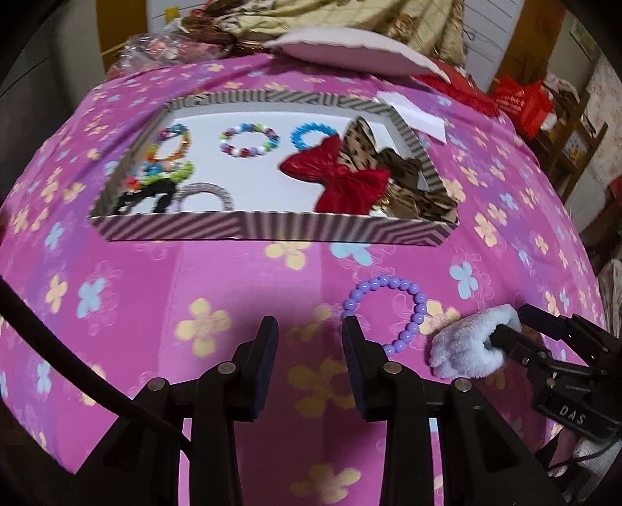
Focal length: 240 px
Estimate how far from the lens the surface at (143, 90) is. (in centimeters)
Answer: 35.4 cm
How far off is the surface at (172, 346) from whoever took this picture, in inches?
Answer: 5.6 in
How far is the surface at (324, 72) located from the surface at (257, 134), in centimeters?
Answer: 34.2 cm
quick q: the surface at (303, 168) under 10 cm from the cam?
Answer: No
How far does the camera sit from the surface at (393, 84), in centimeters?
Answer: 43.2 cm
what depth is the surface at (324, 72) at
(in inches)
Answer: 16.9 in
